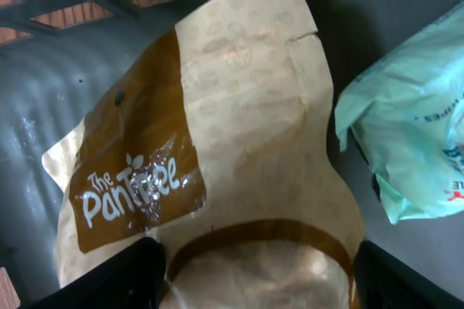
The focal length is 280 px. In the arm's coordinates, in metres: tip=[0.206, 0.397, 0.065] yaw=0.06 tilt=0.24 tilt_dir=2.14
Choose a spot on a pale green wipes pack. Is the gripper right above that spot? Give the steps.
Pale green wipes pack: at (428, 129)
Where the gripper would land: (254, 253)
Error right in the picture ≈ 0.049 m
Error up in the picture ≈ 0.044 m
Picture right, in the arm's axes = (cos(yaw), sin(yaw)) = (cos(0.06), sin(0.06)) = (0.998, 0.060)
Picture up, in the arm's axes = (-sin(yaw), cos(yaw)) = (-0.060, 0.998)
Move = error right × picture right + error up × picture up = 0.049 × (0.998, 0.060) + 0.044 × (-0.060, 0.998) = (0.046, 0.047) m
Goal = tip + move = (0.206, 0.397) + (0.046, 0.047) = (0.252, 0.444) m
Distance to move = √(0.046² + 0.047²) = 0.066 m
Lined up (within 0.02 m)? 0.066 ≥ 0.02, so no
